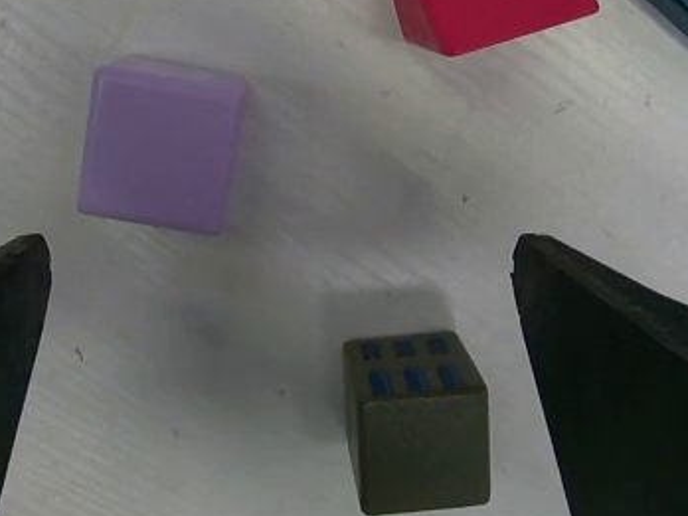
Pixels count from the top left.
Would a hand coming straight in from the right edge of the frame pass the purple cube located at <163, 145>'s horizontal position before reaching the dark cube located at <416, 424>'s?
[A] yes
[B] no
B
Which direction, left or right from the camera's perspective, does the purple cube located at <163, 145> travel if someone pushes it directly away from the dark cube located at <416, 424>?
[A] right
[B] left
B
